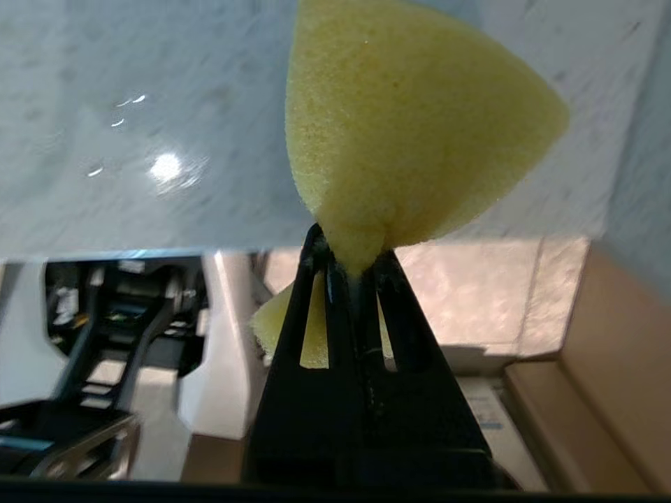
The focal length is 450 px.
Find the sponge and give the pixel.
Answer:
[405, 133]

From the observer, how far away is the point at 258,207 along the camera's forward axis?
0.524 feet

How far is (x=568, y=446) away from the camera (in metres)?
1.044

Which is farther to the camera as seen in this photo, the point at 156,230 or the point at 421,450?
the point at 156,230

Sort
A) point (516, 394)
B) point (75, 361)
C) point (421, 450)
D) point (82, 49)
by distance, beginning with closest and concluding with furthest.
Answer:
point (421, 450) < point (82, 49) < point (75, 361) < point (516, 394)

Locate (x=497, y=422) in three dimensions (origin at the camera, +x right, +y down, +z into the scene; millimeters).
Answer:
(386, 410, 1100)

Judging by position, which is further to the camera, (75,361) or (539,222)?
(75,361)

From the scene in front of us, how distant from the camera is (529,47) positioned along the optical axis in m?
0.141

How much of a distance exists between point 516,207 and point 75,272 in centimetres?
97.5

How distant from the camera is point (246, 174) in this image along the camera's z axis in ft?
0.504

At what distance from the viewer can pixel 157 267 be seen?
36.08 inches

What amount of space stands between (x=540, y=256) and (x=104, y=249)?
115.7cm

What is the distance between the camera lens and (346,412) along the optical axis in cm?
7.7

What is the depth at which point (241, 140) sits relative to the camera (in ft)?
0.488

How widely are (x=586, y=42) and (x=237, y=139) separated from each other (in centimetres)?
11.2

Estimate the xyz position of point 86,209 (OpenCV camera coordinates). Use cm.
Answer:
(-8.9, -1.5, 15.5)

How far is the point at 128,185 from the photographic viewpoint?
0.153m

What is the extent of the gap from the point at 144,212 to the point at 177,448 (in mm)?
1091
